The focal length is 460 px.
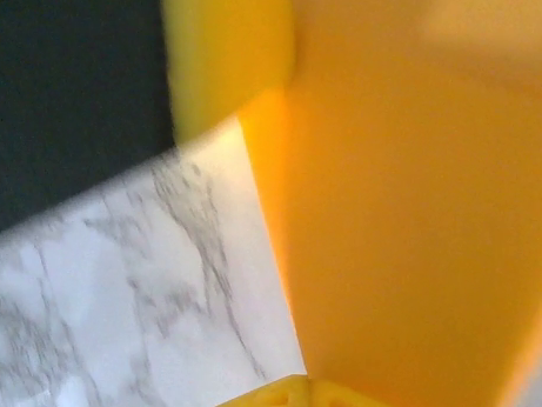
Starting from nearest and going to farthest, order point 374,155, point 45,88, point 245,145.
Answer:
1. point 45,88
2. point 374,155
3. point 245,145

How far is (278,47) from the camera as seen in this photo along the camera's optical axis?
0.088 meters

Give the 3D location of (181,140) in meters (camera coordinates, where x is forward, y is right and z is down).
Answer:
(0.068, -0.013, -0.009)

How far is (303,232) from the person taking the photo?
9.3 centimetres

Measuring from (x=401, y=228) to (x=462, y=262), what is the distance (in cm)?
1.2

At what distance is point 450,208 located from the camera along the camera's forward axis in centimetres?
7.4

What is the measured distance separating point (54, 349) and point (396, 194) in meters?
0.136

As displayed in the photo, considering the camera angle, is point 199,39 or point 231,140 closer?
point 199,39

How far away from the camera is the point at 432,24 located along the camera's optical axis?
78 mm

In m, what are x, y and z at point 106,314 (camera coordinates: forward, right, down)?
(0.141, -0.049, 0.034)

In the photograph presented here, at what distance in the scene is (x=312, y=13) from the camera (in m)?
0.090

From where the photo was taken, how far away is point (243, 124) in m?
0.101

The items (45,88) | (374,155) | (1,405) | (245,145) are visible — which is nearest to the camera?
(45,88)

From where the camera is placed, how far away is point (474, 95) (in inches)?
2.88

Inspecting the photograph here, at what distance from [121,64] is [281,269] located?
2.13 inches

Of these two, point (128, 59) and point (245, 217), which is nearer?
point (128, 59)

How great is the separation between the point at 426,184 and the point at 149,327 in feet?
0.285

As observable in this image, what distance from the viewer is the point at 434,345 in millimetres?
76

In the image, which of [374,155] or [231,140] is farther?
[231,140]

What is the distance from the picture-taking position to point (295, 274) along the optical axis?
95 millimetres

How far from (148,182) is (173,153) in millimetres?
62

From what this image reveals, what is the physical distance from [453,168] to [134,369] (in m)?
0.105

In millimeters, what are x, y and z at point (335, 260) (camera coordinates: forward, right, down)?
(88, 13, 11)
